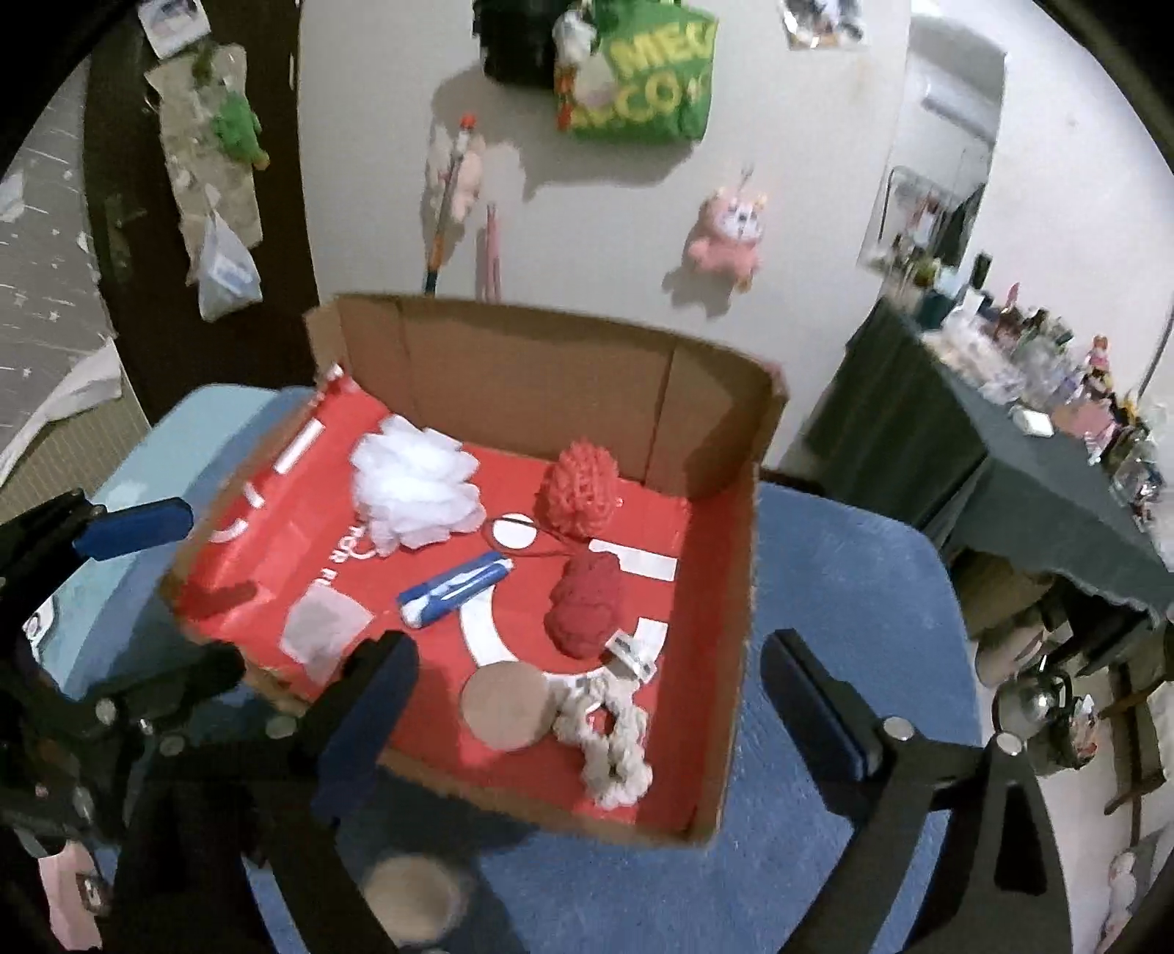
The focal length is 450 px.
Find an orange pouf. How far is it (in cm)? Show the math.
Location: (580, 492)
Endpoints: (560, 533), (603, 448)
Size in pixels = sqrt((603 - 560)**2 + (533 - 448)**2) = 95 px
Real size ~ 6.6 cm
Depth = focal length * real size / size in pixels = 450 * 6.6 / 95 = 31.3 cm
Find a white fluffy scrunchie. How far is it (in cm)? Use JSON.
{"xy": [617, 776], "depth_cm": 20.5}
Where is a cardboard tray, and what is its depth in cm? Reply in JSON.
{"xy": [523, 382], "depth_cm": 32.5}
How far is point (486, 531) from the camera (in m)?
0.322
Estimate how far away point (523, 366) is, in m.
0.316
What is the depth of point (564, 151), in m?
0.863
